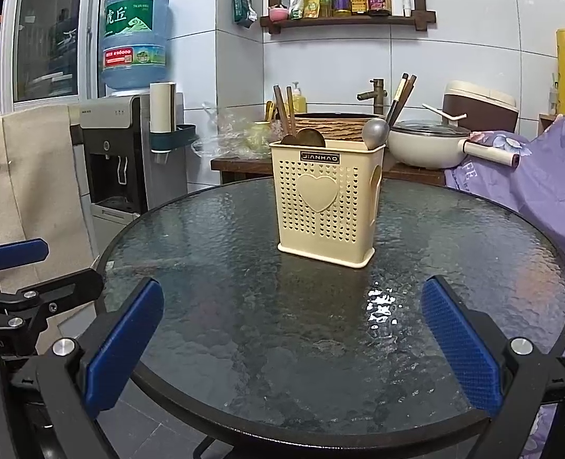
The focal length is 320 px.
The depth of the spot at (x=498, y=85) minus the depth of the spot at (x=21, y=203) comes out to 6.3 inches.
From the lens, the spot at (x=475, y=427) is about 7.2 inches away.
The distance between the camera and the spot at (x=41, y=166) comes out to 36.4 inches.
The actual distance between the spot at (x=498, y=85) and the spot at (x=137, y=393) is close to 71.4 inches.
